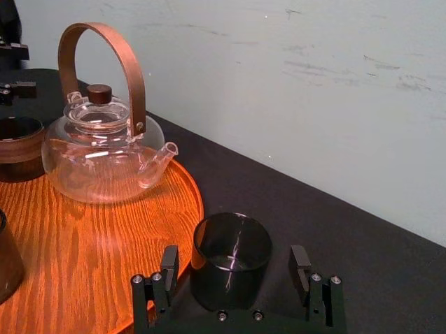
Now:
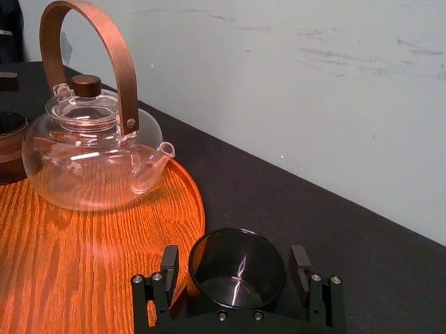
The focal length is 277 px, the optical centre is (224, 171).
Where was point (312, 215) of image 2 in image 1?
[296, 206]
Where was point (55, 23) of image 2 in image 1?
[72, 40]
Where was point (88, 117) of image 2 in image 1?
[100, 121]
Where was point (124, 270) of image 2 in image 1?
[135, 251]
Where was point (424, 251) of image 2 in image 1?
[391, 234]
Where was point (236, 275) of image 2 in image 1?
[231, 255]
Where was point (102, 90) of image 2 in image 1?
[112, 98]
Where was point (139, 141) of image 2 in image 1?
[143, 143]
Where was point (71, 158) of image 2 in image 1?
[85, 157]
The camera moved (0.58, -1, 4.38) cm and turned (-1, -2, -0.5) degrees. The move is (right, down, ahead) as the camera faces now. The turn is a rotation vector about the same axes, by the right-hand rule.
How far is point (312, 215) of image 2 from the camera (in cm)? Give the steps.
Same point in image 1: (296, 206)
Lens distortion: small
Without the rotation = (296, 206) rotated by (1, 2, 0.5) degrees = (306, 202)
Disparity in y = 202 - 215 = -13 px
Pixels from centre = 202 - 171 = 31 px
Depth = (focal length * move down - pixels from centre * move ahead) / disparity = (277 * (-1) - 31 * 4.38) / (-13) = (-277 - 135.78) / (-13) = -412.78 / (-13) = 31.8 cm
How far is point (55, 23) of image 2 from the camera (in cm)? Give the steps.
Same point in image 1: (72, 40)
Lens distortion: small
Without the rotation = (72, 40) rotated by (1, 2, 0.5) degrees = (84, 35)
Disparity in x = 84 - 55 = 29 px
Pixels from centre = 84 - 224 = -140 px
Depth = (focal length * move right - pixels from centre * move ahead) / disparity = (277 * 0.58 - (-140) * 4.38) / 29 = (160.66 - (-613.2)) / 29 = 773.86 / 29 = 26.7 cm
